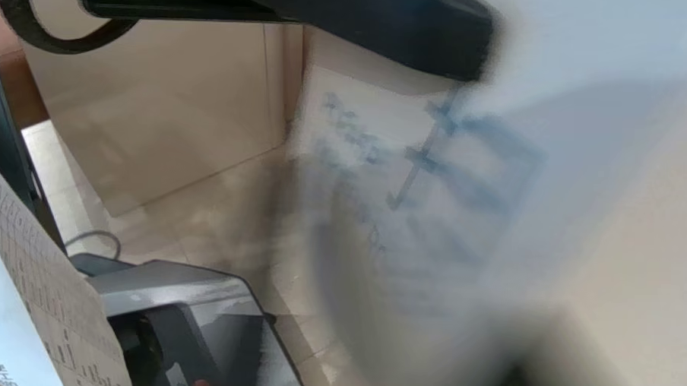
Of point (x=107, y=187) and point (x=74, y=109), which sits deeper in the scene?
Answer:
point (x=107, y=187)
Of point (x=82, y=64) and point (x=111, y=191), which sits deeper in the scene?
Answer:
point (x=111, y=191)
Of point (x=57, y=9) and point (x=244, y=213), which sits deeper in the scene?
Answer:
point (x=244, y=213)
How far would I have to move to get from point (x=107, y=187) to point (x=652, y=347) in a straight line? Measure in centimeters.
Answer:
about 91.4 centimeters
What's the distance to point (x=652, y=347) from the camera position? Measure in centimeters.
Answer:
about 41.5 centimeters
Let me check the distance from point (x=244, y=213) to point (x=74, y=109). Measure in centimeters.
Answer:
about 41.8 centimeters
